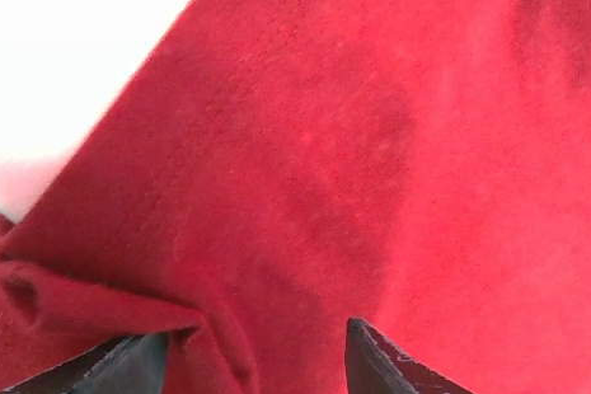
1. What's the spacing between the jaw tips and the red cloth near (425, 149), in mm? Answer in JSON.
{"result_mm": 85}
